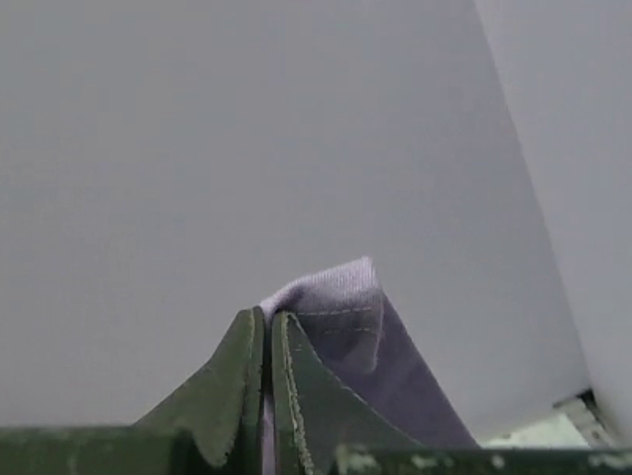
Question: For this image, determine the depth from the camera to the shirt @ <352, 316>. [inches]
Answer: ~6.3 in

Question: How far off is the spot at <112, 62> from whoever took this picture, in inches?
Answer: ~28.7 in

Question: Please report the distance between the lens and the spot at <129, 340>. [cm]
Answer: ~86.1 cm

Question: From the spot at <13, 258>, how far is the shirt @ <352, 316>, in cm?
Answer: ~76.0 cm

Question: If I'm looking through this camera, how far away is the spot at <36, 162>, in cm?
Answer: ~75.7 cm

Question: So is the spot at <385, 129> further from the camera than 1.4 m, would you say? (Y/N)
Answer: N

